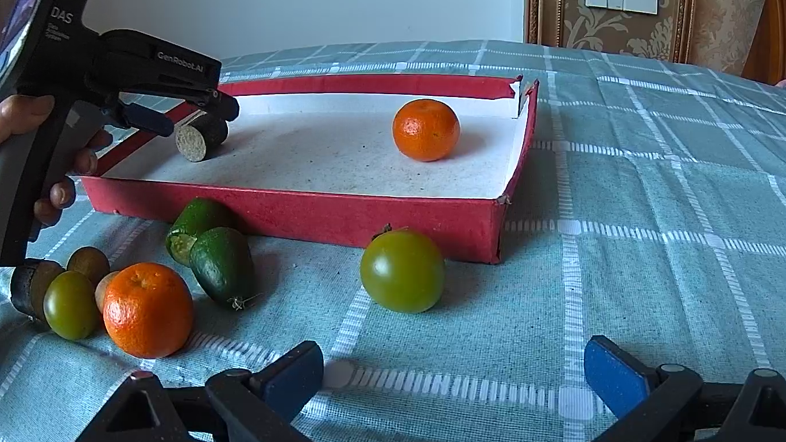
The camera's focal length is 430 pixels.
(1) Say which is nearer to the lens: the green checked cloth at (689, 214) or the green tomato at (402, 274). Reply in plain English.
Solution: Of the green checked cloth at (689, 214) and the green tomato at (402, 274), the one in front from the camera's view is the green tomato.
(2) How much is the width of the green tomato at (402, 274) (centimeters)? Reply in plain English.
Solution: To fit around the green tomato at (402, 274), the fingers should spread 3.4 cm.
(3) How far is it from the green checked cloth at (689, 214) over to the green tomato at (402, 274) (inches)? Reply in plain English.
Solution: The distance of the green checked cloth at (689, 214) from the green tomato at (402, 274) is about 7.2 in.
